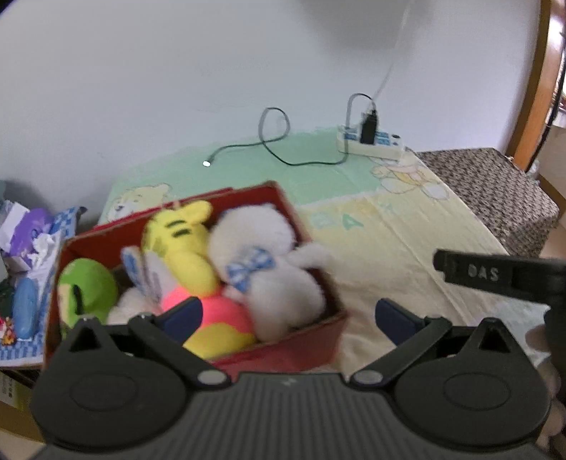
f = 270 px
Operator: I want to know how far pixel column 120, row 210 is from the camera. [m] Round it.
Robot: 0.49 metres
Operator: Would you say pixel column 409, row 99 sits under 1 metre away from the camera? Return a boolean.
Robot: true
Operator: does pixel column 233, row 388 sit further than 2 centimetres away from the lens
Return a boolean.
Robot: true
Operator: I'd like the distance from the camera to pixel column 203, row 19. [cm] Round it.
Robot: 42 centimetres
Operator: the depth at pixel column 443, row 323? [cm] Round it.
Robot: 8 centimetres
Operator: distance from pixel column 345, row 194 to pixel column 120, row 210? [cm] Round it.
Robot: 47 centimetres
